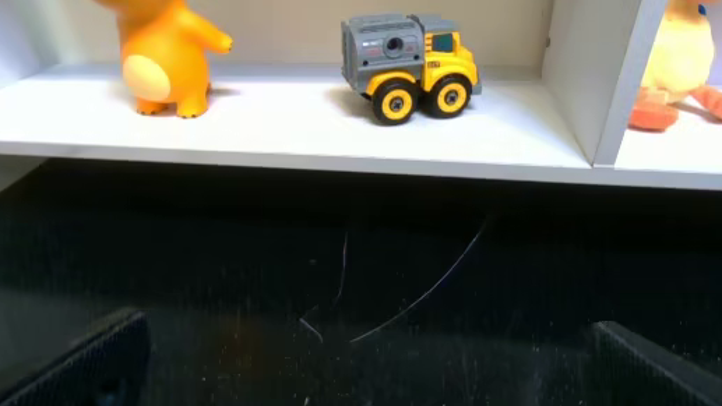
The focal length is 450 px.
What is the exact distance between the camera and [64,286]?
32.9 cm

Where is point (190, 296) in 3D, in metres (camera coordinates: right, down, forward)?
(-0.122, 0.067, 0.319)

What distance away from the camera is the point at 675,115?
0.31m

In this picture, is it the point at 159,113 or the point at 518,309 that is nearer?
the point at 518,309

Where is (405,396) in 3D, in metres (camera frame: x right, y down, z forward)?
(0.025, 0.108, 0.252)

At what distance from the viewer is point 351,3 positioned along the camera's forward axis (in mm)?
428

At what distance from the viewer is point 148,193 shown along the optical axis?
0.44m

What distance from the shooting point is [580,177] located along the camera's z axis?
0.29m

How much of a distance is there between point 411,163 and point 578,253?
0.16 metres

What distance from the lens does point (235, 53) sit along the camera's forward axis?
474 mm

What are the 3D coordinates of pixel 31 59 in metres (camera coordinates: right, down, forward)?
(-0.356, -0.156, 0.471)

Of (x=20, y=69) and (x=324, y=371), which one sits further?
(x=20, y=69)

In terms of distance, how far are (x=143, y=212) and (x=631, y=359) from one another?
0.41m

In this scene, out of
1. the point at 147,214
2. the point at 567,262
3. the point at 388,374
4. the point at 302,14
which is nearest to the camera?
the point at 388,374

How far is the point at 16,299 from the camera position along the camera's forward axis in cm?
31.9

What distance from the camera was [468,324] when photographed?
0.966ft

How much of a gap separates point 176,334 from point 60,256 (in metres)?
0.15

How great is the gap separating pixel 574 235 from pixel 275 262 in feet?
0.79

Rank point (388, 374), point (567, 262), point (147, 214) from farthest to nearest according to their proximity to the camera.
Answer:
point (147, 214), point (567, 262), point (388, 374)

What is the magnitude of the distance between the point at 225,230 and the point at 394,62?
19.8 centimetres

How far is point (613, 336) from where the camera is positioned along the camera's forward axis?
0.302 feet

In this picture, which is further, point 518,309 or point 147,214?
point 147,214

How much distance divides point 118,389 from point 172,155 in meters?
0.26
